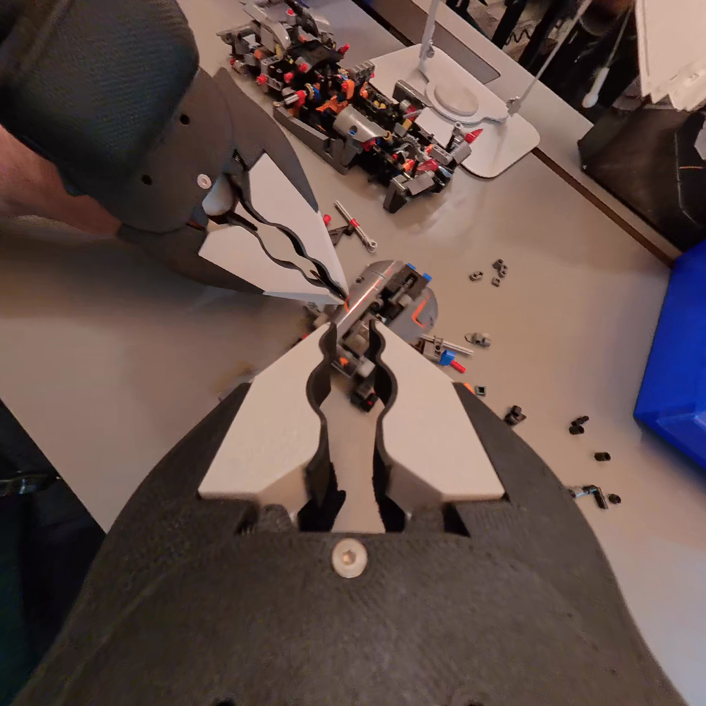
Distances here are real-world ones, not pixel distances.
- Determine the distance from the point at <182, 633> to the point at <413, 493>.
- 1.9 inches
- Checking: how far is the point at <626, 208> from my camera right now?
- 15.8 inches
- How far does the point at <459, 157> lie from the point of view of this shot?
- 12.1 inches
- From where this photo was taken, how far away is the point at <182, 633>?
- 1.6 inches
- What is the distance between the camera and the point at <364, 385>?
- 8.4 inches
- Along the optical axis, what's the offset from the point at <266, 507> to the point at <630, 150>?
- 12.2 inches
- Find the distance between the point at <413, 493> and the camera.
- 2.7 inches
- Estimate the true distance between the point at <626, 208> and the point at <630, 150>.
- 2.8 inches
